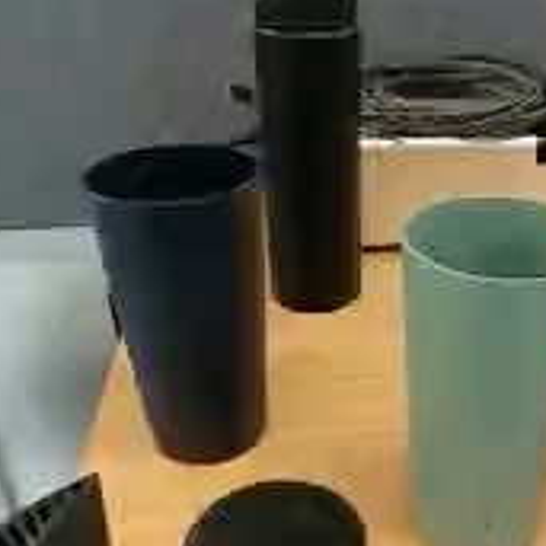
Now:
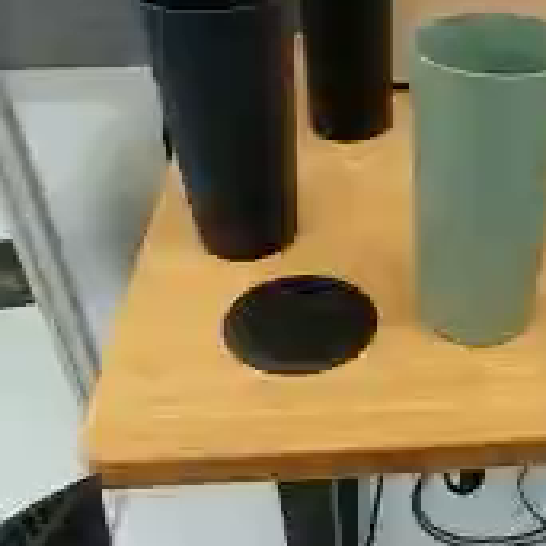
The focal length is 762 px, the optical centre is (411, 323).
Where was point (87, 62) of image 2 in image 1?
[26, 223]
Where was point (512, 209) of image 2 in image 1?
[525, 419]
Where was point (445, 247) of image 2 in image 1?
[447, 461]
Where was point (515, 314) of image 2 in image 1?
[524, 530]
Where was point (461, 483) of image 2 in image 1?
out of view
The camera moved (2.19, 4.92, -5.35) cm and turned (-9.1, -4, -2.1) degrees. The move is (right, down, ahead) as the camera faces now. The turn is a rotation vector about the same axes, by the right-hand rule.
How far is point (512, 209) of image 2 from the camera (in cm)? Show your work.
Same point in image 1: (525, 419)
Lens distortion: small
Without the rotation = (525, 419) rotated by (9.1, 4, 2.1) degrees = (578, 303)
Parallax in y = 303 - 209 = 94 px
Pixels from centre = 303 - 323 = -20 px
Depth = (focal length * move down - pixels from centre * move ahead) / parallax = (762 * 4.92 - (-20) * (-5.35)) / 94 = (3749.04 - 107) / 94 = 3642.04 / 94 = 38.7 cm
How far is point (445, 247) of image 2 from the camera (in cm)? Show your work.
Same point in image 1: (447, 461)
Lens distortion: small
Without the rotation = (447, 461) rotated by (9.1, 4, 2.1) degrees = (497, 341)
Parallax in y = 341 - 247 = 94 px
Pixels from centre = 341 - 323 = 18 px
Depth = (focal length * move down - pixels from centre * move ahead) / parallax = (762 * 4.92 - 18 * (-5.35)) / 94 = (3749.04 - (-96.3)) / 94 = 3845.34 / 94 = 40.9 cm
